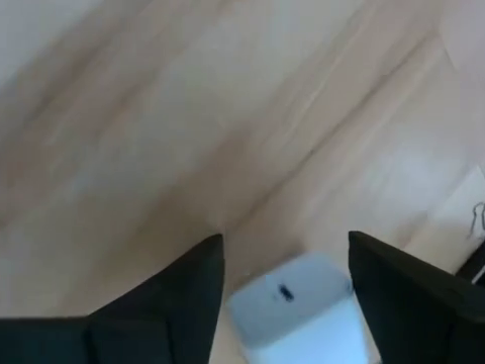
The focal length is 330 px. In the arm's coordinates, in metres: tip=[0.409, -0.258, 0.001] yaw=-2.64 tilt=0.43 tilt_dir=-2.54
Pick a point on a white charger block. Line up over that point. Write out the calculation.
White charger block: pixel (300, 313)
Where the gripper would land: (282, 241)
Gap right in the image: about -0.006 m (as if seen from straight overhead; perspective puts the point's pixel right of the landing spot)
Gap up in the image: about -0.011 m
Image right, in the arm's axes = (cos(yaw), sin(yaw)) = (cos(-2.64), sin(-2.64)) = (-0.877, -0.481)
Image up, in the arm's axes = (-sin(yaw), cos(yaw)) = (0.481, -0.877)
Move = gap right * image right + gap up * image up = -0.006 * (-0.877, -0.481) + (-0.011) * (0.481, -0.877) = (0.000, 0.013) m
New position = tip + move = (0.409, -0.258) + (0.000, 0.013) = (0.409, -0.245) m
Length of the move = sqrt(0.000^2 + 0.013^2) = 0.013 m
Already lined up (within 0.02 m)? 0.013 < 0.02, so yes
